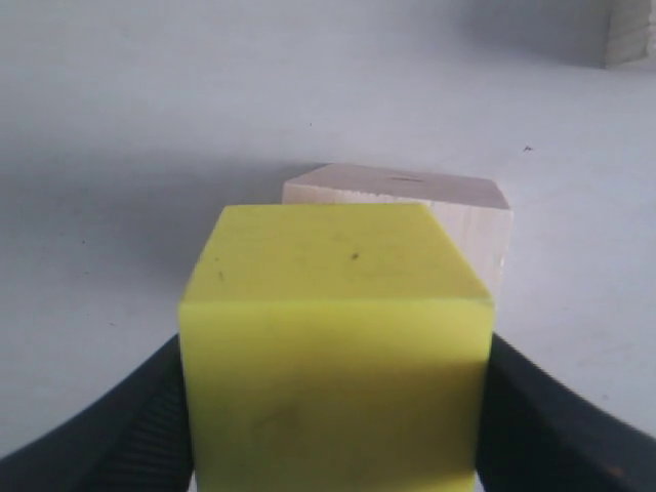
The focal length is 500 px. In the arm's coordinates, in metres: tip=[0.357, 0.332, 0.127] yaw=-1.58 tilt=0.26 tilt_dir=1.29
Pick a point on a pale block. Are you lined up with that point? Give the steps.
Pale block: at (631, 37)
Going straight down, the gripper lands at: (332, 367)
Gap right in the picture ≈ 0.084 m
Gap up in the picture ≈ 0.083 m
Picture right, in the arm's axes = (cos(yaw), sin(yaw)) = (cos(-1.58), sin(-1.58)) = (-0.009, -1.000)
Picture up, in the arm's axes = (-sin(yaw), cos(yaw)) = (1.000, -0.009)
Move = gap right × picture right + gap up × picture up = 0.084 × (-0.009, -1.000) + 0.083 × (1.000, -0.009) = (0.082, -0.085) m
Target = tip + move = (0.357, 0.332) + (0.082, -0.085) = (0.439, 0.247) m
Length of the move = √(0.082² + (-0.085)²) = 0.118 m
Lined up (within 0.02 m)? 0.118 ≥ 0.02, so no
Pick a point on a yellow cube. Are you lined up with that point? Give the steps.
Yellow cube: at (334, 349)
Going straight down, the gripper lands at: (332, 367)
Gap right in the picture ≈ 0.006 m
Gap up in the picture ≈ 0.020 m
Picture right, in the arm's axes = (cos(yaw), sin(yaw)) = (cos(-1.58), sin(-1.58)) = (-0.009, -1.000)
Picture up, in the arm's axes = (-sin(yaw), cos(yaw)) = (1.000, -0.009)
Move = gap right × picture right + gap up × picture up = 0.006 × (-0.009, -1.000) + 0.020 × (1.000, -0.009) = (0.020, -0.006) m
Target = tip + move = (0.357, 0.332) + (0.020, -0.006) = (0.377, 0.326) m
Length of the move = √(0.020² + (-0.006)²) = 0.021 m
Lined up (within 0.02 m)? 0.021 ≥ 0.02, so no
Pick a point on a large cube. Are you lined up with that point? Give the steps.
Large cube: at (452, 205)
Going straight down, the gripper lands at: (332, 367)
Gap right in the picture ≈ 0.025 m
Gap up in the picture ≈ 0.025 m
Picture right, in the arm's axes = (cos(yaw), sin(yaw)) = (cos(-1.58), sin(-1.58)) = (-0.009, -1.000)
Picture up, in the arm's axes = (-sin(yaw), cos(yaw)) = (1.000, -0.009)
Move = gap right × picture right + gap up × picture up = 0.025 × (-0.009, -1.000) + 0.025 × (1.000, -0.009) = (0.025, -0.025) m
Target = tip + move = (0.357, 0.332) + (0.025, -0.025) = (0.382, 0.307) m
Length of the move = √(0.025² + (-0.025)²) = 0.035 m
Lined up (within 0.02 m)? 0.035 ≥ 0.02, so no
